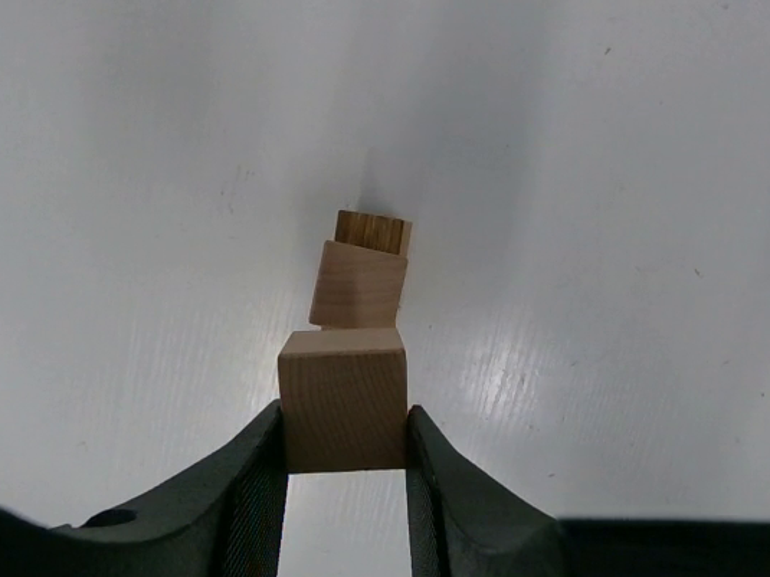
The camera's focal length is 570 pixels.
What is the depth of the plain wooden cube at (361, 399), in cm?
13.3
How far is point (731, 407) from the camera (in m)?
0.345
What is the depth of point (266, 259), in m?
0.326
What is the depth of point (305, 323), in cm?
33.2
